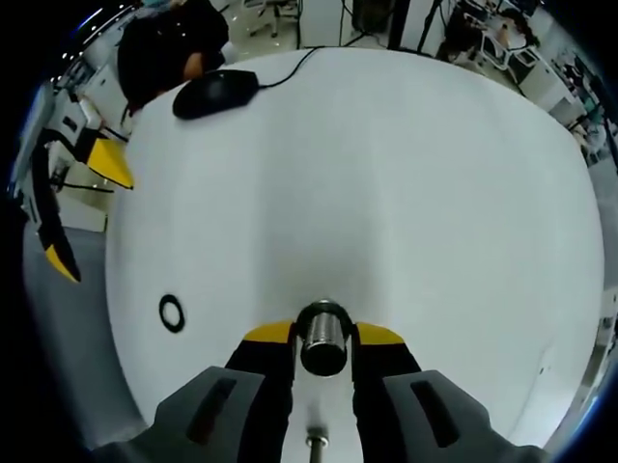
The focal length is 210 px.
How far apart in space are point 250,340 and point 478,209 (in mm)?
200

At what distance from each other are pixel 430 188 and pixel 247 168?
6.04 inches

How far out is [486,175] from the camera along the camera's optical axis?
0.482ft

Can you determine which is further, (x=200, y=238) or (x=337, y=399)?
(x=200, y=238)

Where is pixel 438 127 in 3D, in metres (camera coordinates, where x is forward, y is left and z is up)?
(0.158, -0.123, 0.108)

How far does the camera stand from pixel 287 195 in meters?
0.153

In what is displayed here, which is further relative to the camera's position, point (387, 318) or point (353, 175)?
point (353, 175)

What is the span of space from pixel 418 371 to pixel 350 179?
0.442ft

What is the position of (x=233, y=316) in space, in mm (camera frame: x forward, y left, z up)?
(139, 64, -63)

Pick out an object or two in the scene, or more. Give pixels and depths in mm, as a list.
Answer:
- dark steel bolt (323, 344): 73 mm

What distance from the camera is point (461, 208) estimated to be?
0.143 m

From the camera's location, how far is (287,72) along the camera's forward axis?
0.589ft

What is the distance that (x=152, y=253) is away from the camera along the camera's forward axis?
0.502 ft

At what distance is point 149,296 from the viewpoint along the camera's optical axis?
0.146m

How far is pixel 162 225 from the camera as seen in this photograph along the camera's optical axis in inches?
6.18

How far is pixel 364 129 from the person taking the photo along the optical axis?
160 mm

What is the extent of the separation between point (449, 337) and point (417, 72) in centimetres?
29.4

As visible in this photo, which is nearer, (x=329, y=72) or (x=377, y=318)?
(x=377, y=318)
